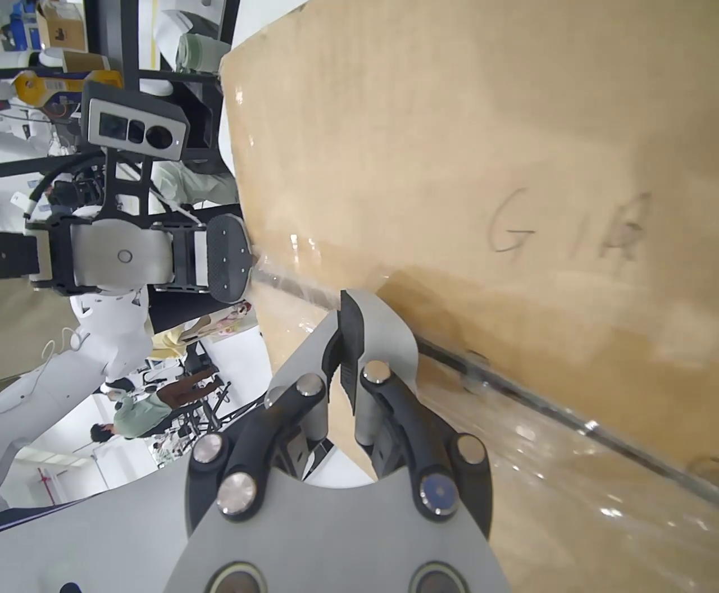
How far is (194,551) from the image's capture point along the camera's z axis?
5.1 cm

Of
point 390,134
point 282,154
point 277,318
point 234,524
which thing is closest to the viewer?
point 234,524

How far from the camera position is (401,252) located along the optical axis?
0.11 metres

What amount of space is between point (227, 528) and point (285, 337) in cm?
13.7

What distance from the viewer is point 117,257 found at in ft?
0.58

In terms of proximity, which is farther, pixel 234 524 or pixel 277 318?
pixel 277 318

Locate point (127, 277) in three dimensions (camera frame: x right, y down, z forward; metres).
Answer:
(-0.158, -0.009, 0.182)

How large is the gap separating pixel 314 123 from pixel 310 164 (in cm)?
1.6

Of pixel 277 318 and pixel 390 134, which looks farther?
pixel 277 318

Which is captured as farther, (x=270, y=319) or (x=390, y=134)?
(x=270, y=319)

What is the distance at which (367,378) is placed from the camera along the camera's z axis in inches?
2.99

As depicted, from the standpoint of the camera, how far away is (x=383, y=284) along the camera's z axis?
0.389ft

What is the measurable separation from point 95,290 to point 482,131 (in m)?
0.23

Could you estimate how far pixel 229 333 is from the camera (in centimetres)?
130.7

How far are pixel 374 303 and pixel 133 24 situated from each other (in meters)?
0.59

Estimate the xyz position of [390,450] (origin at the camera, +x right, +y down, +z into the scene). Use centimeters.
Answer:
(0.9, 4.2, 7.1)

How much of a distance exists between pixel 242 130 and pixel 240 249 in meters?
0.07

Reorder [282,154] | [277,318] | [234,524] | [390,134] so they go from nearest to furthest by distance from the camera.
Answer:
[234,524] < [390,134] < [282,154] < [277,318]

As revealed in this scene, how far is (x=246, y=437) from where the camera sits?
0.214 ft

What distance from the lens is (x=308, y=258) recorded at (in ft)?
0.48

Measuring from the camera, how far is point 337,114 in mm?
102

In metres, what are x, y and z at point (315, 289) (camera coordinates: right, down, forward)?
(-0.022, 0.000, 0.151)
